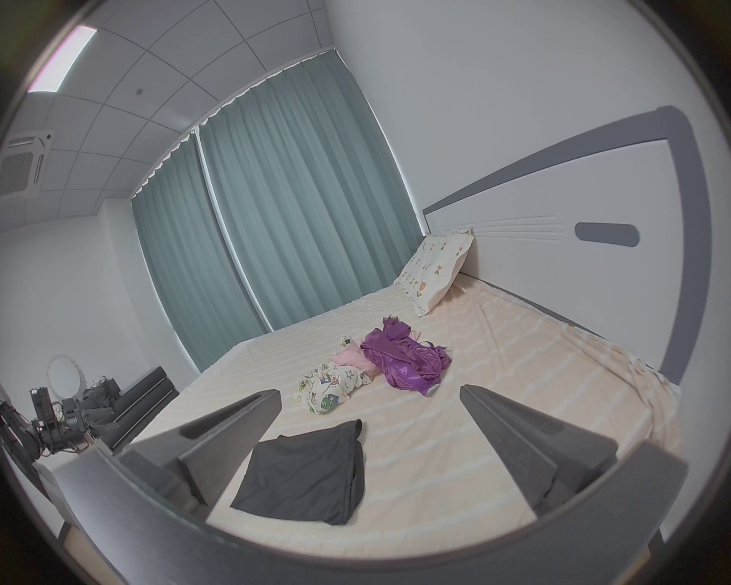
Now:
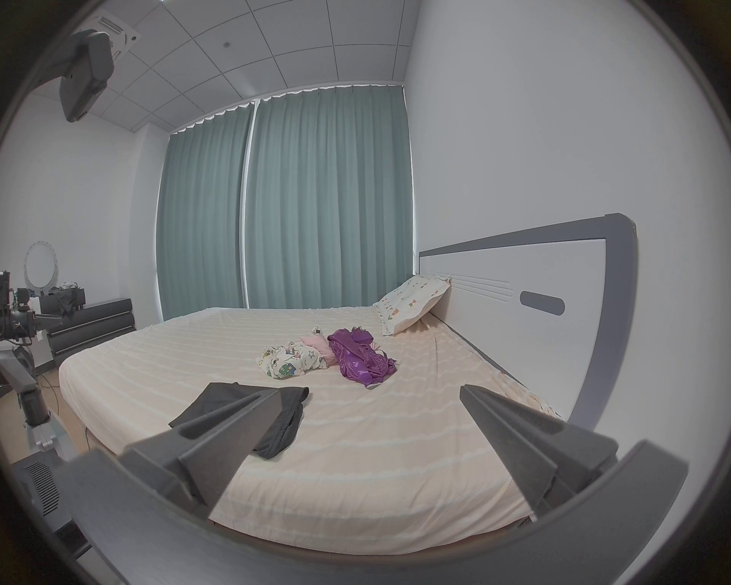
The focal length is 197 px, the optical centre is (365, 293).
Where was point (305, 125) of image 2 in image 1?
[252, 129]
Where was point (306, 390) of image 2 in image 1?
[359, 422]
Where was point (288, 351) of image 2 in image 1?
[323, 379]
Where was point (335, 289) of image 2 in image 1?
[350, 279]
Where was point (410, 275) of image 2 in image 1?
[421, 238]
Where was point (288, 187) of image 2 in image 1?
[262, 197]
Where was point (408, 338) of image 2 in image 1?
[447, 311]
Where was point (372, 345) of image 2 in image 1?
[412, 335]
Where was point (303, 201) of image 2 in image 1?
[282, 205]
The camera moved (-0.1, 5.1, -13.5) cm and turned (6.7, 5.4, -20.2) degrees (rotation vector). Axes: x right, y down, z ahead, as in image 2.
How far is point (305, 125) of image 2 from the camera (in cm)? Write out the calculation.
Match in image 1: (252, 129)
Lens distortion: too large to triangulate
Depth ≈ 169.6 cm
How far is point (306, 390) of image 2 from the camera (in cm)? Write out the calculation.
Match in image 1: (359, 422)
Lens distortion: too large to triangulate
Depth ≈ 50.8 cm
